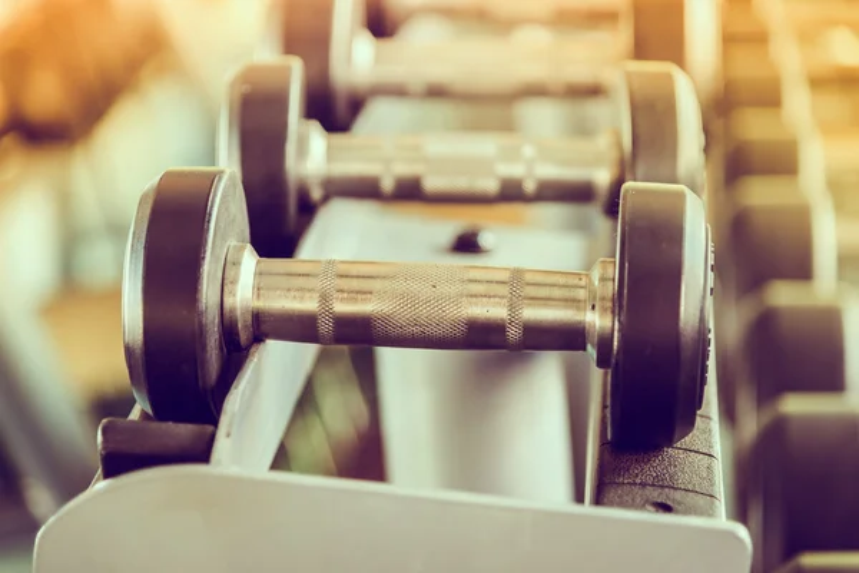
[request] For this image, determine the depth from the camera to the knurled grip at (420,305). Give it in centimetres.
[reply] 55.3 centimetres or so.
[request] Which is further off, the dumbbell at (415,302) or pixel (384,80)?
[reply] Pixel (384,80) sits farther back.
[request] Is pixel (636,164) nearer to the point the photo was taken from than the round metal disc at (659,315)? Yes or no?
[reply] No
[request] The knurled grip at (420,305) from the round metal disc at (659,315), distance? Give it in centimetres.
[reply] Around 9.5 centimetres, point to point.
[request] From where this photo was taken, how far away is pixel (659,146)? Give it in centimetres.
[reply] 65.5 centimetres, roughly.
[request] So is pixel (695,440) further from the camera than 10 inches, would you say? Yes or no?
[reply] Yes
